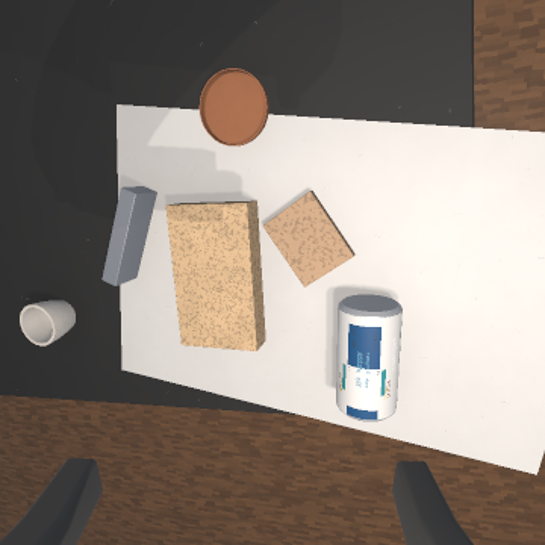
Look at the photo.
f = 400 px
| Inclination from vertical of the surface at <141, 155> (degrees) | 90° |
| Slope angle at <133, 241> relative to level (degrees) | 90° |
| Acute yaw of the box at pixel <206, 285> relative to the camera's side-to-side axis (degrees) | 87° |
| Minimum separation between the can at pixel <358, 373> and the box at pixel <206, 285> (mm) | 95 mm |
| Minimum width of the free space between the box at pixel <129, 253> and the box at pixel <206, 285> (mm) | 33 mm |
